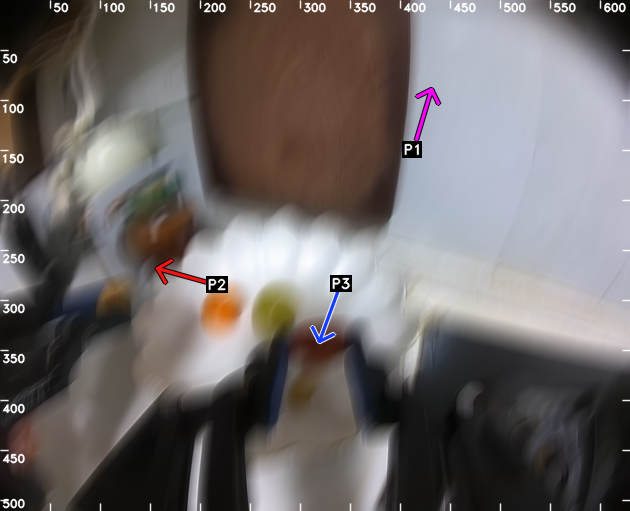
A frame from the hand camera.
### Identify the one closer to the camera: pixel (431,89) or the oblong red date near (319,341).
the oblong red date near (319,341)

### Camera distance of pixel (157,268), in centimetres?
27.4 centimeters

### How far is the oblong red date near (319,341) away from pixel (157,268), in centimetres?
27.2 centimeters

